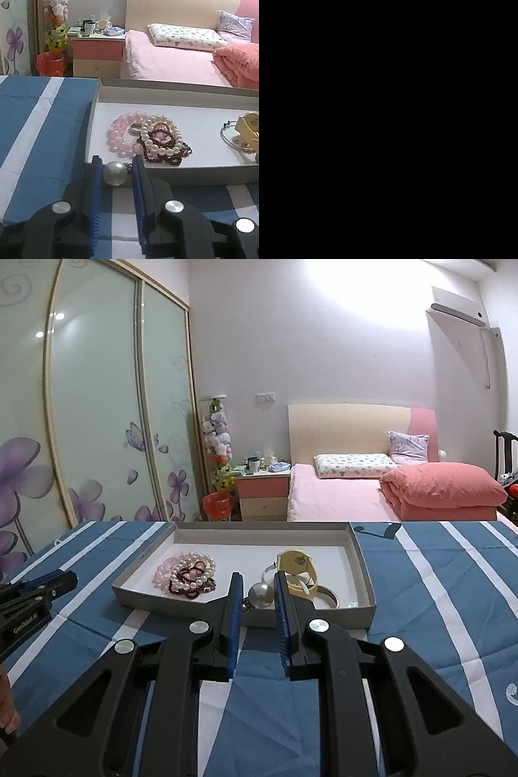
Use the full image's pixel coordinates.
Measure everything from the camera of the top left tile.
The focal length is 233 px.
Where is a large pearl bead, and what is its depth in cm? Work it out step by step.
Position in the image: (115, 173)
Endpoints: (112, 186), (118, 161)
Apparent size = sqrt((118 - 112)^2 + (186 - 161)^2) = 26 px
Physical size ≈ 1.4 cm
Depth = focal length * physical size / apparent size = 233 * 1.4 / 26 = 12.5 cm
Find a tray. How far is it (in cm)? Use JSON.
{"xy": [232, 174], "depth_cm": 22.4}
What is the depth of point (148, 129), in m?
0.308
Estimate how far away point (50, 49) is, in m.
2.081
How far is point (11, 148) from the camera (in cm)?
27.4
